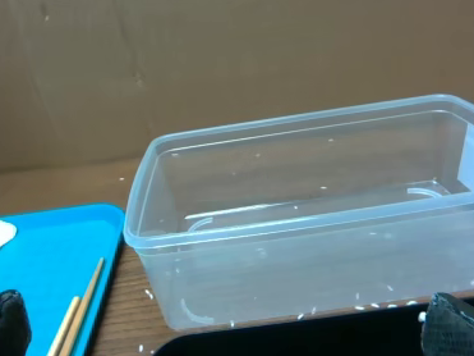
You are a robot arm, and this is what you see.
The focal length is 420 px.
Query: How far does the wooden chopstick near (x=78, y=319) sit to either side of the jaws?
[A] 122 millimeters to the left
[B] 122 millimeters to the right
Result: [A] 122 millimeters to the left
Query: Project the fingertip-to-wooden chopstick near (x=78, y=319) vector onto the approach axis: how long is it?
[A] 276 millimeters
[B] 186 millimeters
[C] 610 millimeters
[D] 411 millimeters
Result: [B] 186 millimeters
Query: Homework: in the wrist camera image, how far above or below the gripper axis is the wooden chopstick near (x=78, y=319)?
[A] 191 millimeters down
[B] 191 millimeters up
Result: [A] 191 millimeters down
